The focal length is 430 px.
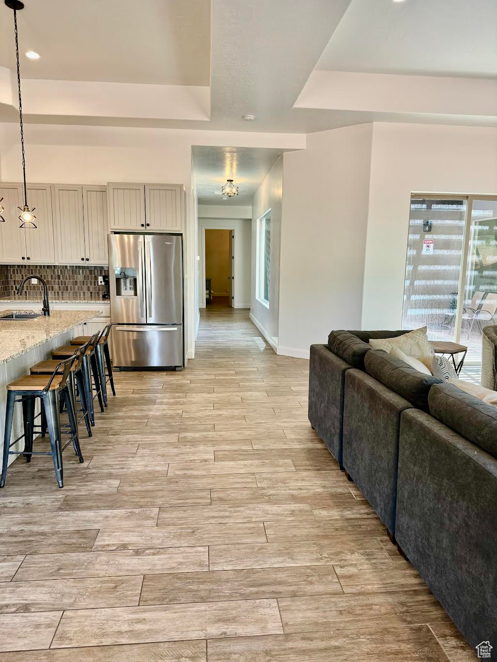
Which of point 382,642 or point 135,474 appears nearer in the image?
point 382,642

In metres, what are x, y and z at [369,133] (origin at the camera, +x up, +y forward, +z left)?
(2.47, 5.36, -1.51)

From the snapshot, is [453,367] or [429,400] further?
[453,367]

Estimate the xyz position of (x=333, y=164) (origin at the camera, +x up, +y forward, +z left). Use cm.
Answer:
(224, 577, -114)

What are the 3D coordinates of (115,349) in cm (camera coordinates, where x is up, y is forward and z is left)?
(-24, 562, 174)

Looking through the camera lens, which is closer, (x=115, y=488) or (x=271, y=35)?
(x=115, y=488)

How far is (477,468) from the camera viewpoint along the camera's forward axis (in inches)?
58.7

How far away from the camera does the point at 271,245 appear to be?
733cm

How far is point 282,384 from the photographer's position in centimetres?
514

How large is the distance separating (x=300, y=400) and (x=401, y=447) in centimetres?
255

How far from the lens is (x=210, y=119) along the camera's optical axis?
5.24 m

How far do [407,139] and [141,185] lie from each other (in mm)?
3393

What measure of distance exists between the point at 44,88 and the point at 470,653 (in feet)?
20.4

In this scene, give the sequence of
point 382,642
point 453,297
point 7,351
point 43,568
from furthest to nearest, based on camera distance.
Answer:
point 453,297 > point 7,351 > point 43,568 > point 382,642

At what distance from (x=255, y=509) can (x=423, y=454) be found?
1.13 m

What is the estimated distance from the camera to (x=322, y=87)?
15.6 feet

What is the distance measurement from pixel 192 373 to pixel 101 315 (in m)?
1.41

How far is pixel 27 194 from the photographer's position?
18.0ft

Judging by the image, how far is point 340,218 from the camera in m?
5.77

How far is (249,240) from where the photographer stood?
42.1 feet

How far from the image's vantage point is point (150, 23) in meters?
3.71

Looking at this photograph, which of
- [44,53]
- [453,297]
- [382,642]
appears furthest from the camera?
[453,297]

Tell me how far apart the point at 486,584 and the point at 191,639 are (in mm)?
1085
